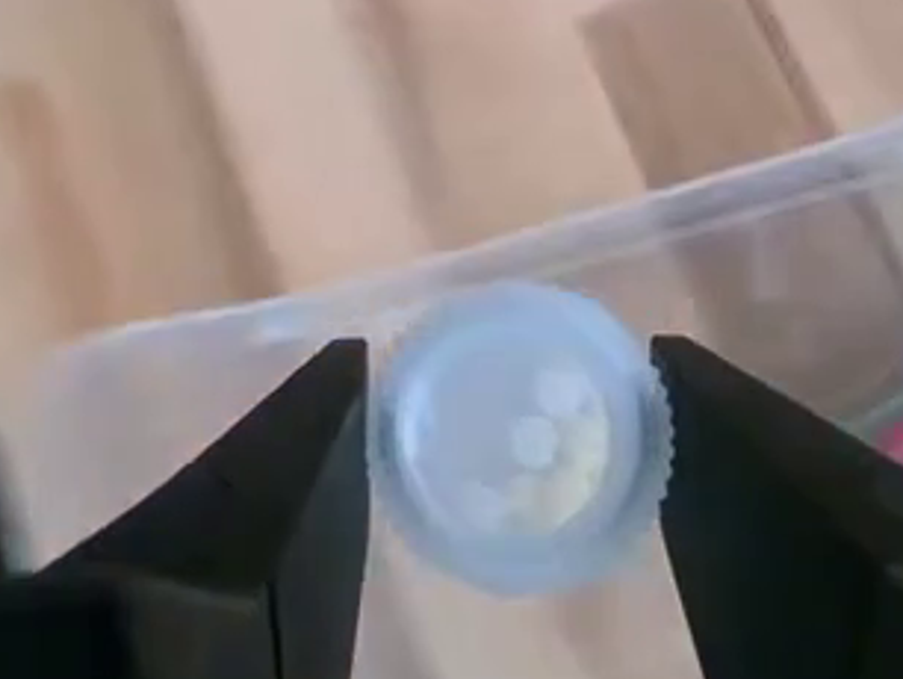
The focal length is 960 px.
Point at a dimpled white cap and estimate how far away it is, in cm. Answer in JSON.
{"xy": [517, 408], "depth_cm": 9.4}
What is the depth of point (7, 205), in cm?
24.9
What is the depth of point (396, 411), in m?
0.09
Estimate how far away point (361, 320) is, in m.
0.23
